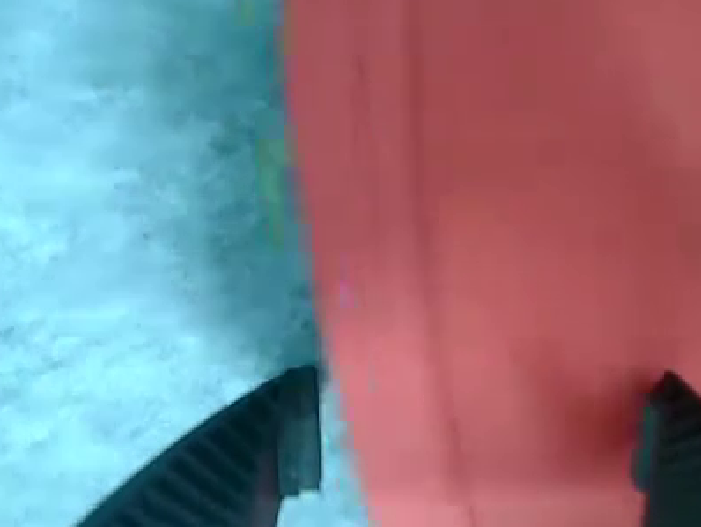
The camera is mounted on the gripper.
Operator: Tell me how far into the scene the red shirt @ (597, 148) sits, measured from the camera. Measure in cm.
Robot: 10.8 centimeters
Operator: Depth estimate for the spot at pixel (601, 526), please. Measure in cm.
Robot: 13.2 centimeters
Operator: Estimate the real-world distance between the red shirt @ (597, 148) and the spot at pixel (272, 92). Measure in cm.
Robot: 4.5 centimeters
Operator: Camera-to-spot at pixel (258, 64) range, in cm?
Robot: 10.5 centimeters
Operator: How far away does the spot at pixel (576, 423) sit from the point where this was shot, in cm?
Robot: 12.4 centimeters
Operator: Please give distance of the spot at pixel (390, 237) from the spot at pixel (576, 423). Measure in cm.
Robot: 4.3 centimeters
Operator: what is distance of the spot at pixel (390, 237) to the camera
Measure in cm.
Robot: 11.2 centimeters
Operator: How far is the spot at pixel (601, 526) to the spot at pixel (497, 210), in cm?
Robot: 5.9 centimeters
